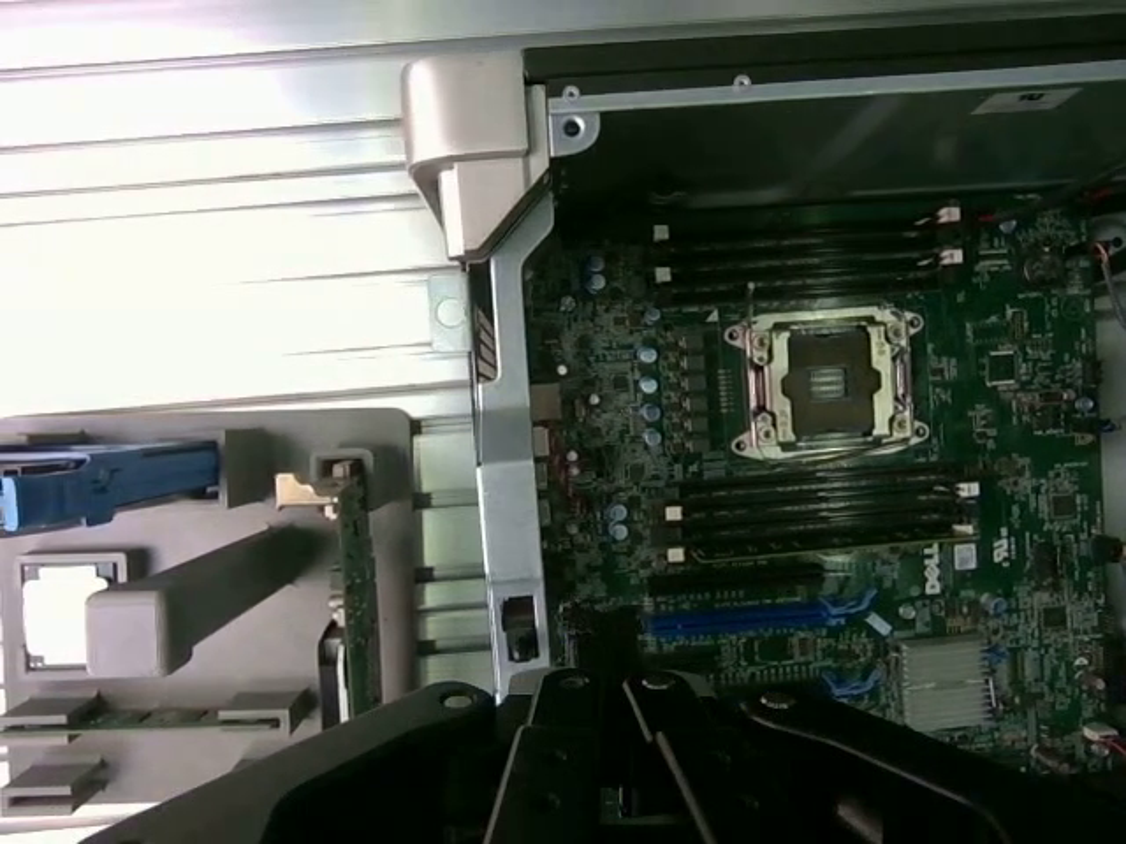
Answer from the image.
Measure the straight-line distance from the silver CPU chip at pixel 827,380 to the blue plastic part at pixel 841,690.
15.6 cm

